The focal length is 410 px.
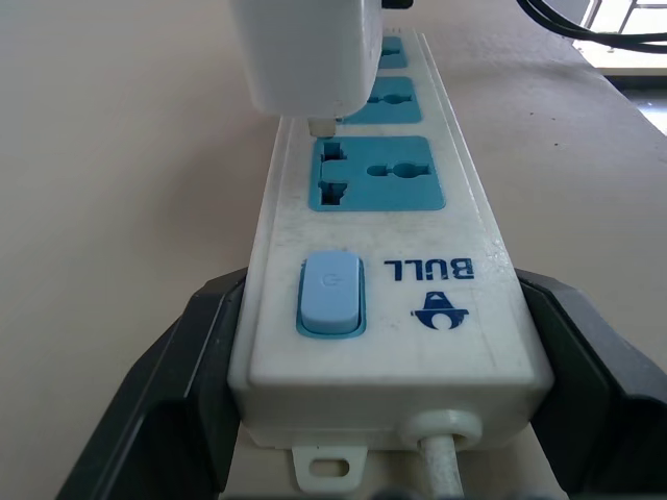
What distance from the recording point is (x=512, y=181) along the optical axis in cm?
16.0

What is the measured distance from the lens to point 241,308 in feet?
0.272

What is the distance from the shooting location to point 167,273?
0.129 m

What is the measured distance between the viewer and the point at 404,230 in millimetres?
96

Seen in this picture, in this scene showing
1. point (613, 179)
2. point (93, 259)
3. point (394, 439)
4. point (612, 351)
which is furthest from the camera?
point (613, 179)

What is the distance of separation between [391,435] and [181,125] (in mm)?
164

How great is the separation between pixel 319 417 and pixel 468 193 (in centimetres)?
6.6

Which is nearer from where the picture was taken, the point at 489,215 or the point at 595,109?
the point at 489,215

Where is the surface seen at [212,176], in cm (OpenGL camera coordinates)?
(-4.8, 3.0, -16.3)

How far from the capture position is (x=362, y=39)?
7.0cm

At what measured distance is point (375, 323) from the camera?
0.078 m

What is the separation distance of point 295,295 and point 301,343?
0.037 feet

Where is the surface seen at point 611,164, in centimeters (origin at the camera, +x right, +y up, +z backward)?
(11.5, 3.7, -16.8)

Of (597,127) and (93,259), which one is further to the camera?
(597,127)

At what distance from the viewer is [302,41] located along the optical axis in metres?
0.069

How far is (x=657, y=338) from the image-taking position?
0.111 metres

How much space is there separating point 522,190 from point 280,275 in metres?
0.113

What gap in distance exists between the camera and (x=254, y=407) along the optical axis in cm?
7.6

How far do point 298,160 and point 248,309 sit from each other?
2.05 inches

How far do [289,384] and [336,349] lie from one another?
10mm

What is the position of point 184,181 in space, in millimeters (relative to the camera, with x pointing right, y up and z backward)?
(-58, 28, -161)

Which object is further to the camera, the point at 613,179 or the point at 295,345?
the point at 613,179

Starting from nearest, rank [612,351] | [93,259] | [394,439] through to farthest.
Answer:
1. [612,351]
2. [394,439]
3. [93,259]
